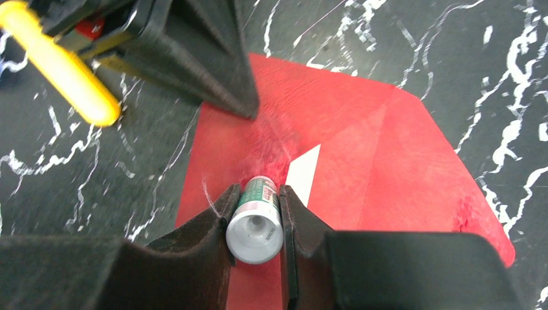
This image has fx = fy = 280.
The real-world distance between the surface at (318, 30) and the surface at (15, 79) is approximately seven inches.
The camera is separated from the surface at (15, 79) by seven inches.
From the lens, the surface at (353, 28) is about seven inches away.
